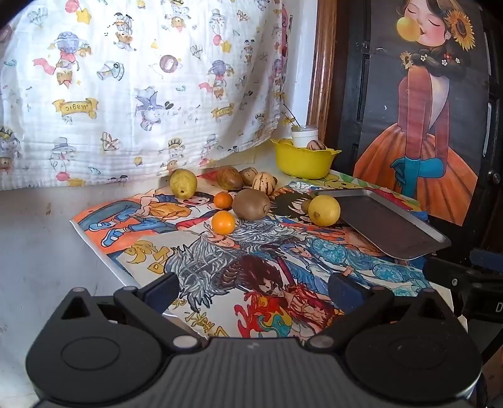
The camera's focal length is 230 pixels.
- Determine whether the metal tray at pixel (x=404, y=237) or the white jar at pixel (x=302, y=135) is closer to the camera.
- the metal tray
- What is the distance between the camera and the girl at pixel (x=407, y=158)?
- about 818 millimetres
